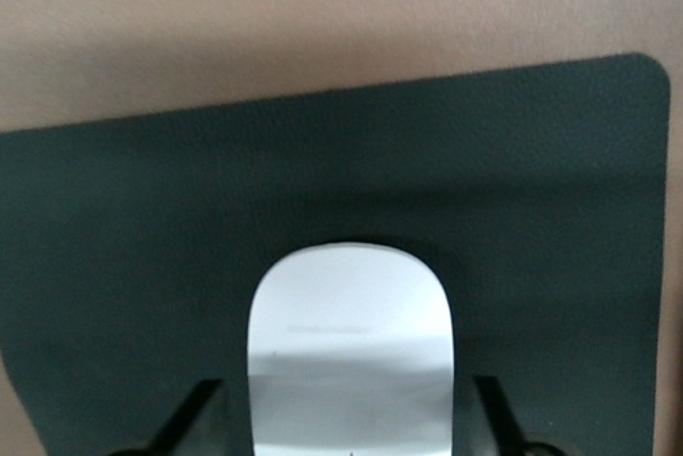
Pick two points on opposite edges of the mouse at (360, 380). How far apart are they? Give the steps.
Actual span ≈ 5.8 cm
Edge pixels: (248, 380), (453, 380)
Span in pixels = 453 - 248 = 205 px
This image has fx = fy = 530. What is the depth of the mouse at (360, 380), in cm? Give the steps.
Distance from the camera = focal length × actual span / span in pixels = 530 × 5.8 / 205 = 15.0 cm
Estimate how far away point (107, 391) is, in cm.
17.6
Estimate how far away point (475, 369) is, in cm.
17.0
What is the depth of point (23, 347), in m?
0.17
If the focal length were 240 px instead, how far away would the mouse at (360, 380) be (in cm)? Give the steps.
Distance from the camera = focal length × actual span / span in pixels = 240 × 5.8 / 205 = 6.8 cm
